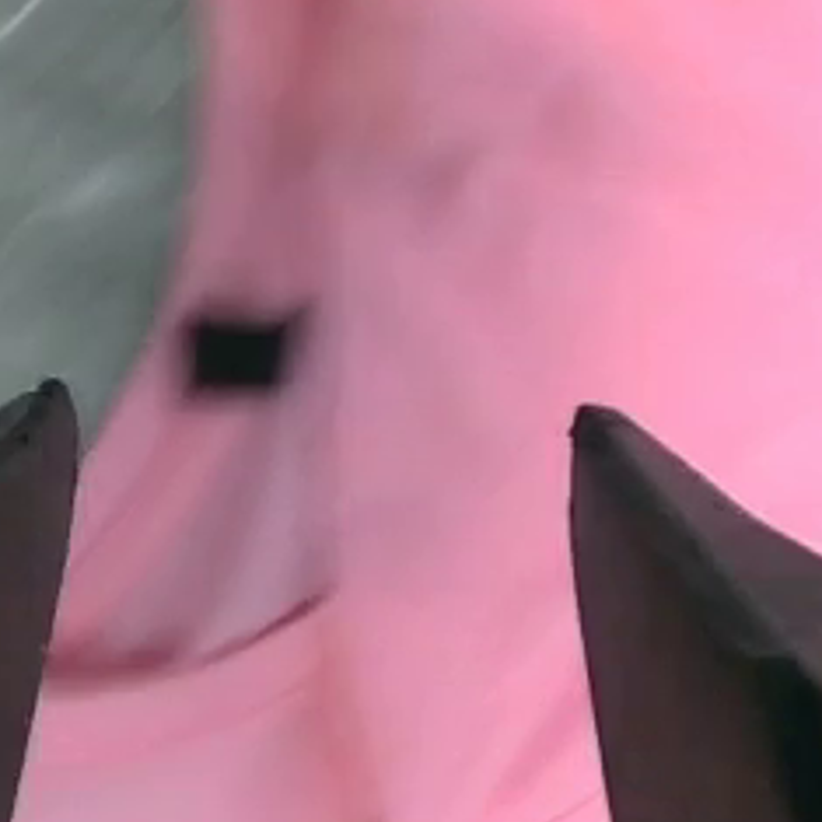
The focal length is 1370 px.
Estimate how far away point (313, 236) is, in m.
0.246
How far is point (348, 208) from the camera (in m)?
0.245
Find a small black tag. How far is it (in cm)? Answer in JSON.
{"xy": [243, 355], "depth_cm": 24.9}
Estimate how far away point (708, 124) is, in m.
0.260
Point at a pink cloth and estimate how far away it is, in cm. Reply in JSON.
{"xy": [592, 110], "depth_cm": 25.2}
